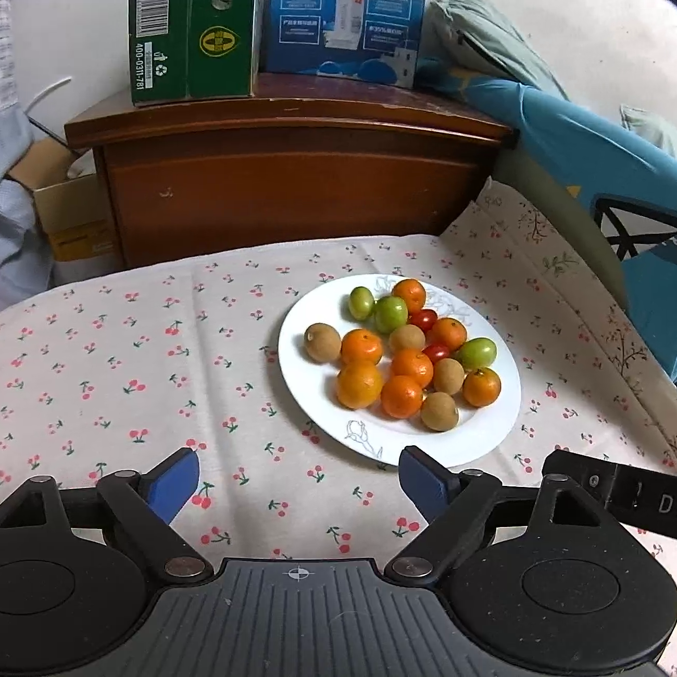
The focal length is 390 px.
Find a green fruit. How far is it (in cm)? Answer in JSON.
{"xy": [361, 302], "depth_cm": 32.7}
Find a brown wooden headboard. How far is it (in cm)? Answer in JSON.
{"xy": [309, 158], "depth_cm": 36.3}
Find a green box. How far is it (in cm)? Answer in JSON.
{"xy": [187, 48], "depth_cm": 24.8}
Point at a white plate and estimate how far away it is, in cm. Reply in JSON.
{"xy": [375, 436], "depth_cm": 25.3}
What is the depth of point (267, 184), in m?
0.38
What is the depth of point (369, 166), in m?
0.38
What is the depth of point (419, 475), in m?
0.12
